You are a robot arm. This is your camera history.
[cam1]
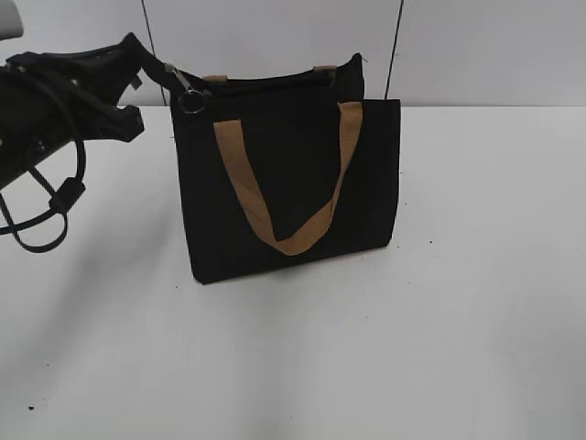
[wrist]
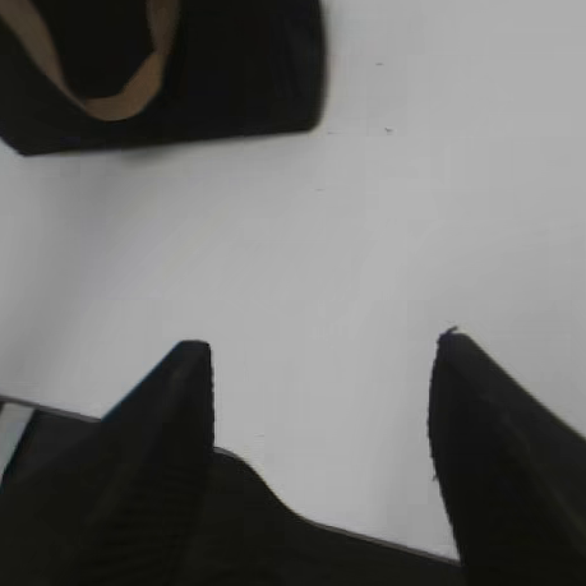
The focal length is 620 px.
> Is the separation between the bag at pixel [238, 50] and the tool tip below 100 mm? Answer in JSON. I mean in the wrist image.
{"answer": false}
